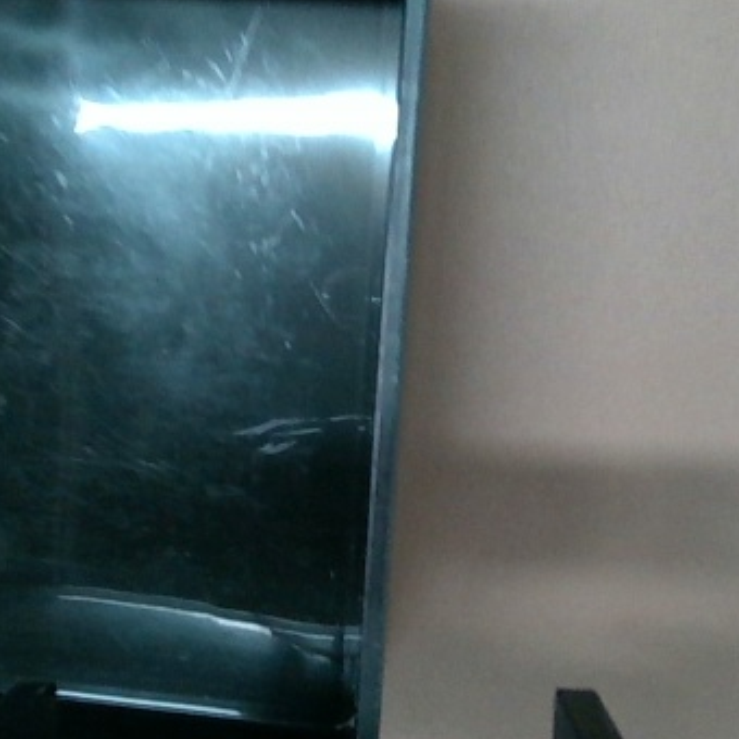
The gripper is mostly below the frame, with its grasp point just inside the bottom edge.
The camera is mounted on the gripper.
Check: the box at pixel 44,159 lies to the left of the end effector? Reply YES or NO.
YES
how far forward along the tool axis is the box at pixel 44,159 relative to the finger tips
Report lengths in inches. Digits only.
3.9
